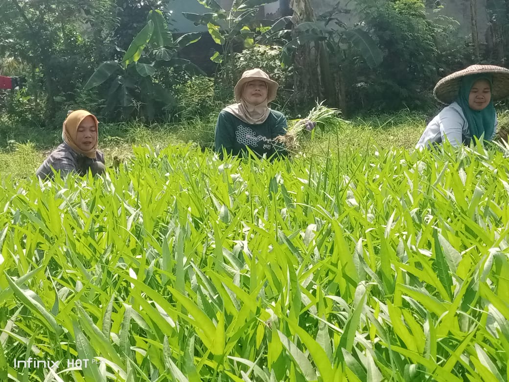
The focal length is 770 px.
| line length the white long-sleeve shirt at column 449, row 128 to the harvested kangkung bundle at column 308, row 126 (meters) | 0.81 |
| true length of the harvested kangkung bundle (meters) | 0.42 |
